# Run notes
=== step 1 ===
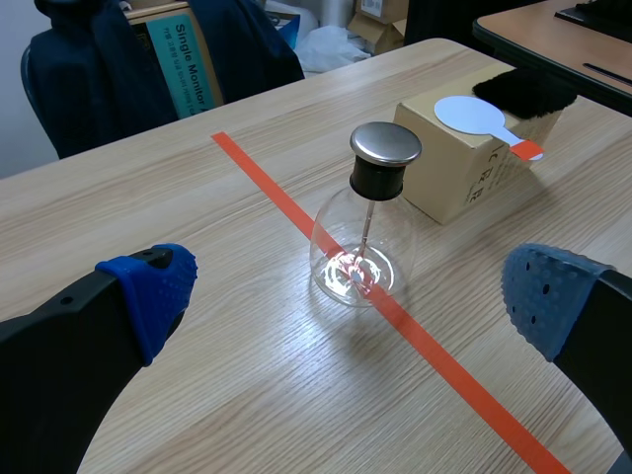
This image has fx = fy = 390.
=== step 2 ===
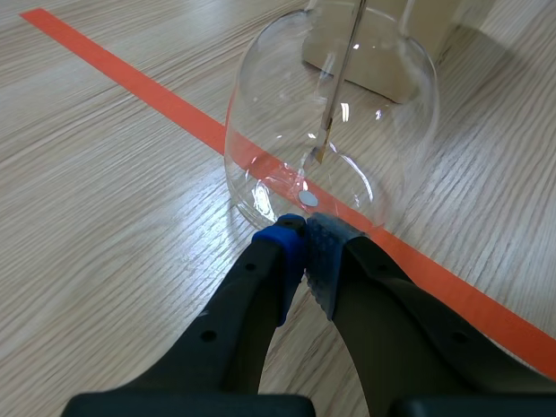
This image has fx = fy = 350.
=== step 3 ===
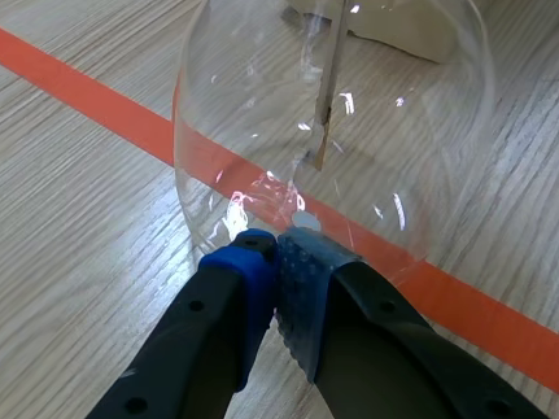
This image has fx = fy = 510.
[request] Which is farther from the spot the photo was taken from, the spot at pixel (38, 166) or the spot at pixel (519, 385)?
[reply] The spot at pixel (38, 166).
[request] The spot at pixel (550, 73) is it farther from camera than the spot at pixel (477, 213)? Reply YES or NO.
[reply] YES.
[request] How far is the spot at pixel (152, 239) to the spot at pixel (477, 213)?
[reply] 12.5 cm.
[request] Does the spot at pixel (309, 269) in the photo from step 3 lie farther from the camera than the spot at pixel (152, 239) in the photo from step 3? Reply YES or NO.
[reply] NO.
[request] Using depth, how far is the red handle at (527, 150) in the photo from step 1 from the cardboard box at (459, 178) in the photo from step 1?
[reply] 6.3 cm.
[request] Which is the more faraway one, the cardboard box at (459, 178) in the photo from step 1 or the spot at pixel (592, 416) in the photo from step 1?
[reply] The cardboard box at (459, 178) in the photo from step 1.
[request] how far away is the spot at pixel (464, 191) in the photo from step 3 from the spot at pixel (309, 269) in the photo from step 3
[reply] 10.8 cm.
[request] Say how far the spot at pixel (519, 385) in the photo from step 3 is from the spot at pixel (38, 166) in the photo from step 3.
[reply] 19.6 cm.
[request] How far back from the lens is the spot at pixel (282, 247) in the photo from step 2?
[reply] 10.5 cm.
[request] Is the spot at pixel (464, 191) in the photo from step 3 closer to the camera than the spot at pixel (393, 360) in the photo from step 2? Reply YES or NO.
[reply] NO.
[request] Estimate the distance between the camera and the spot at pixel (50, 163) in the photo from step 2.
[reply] 20.0 cm.
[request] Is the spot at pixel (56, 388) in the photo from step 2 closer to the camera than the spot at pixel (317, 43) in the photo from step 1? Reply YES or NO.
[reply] YES.
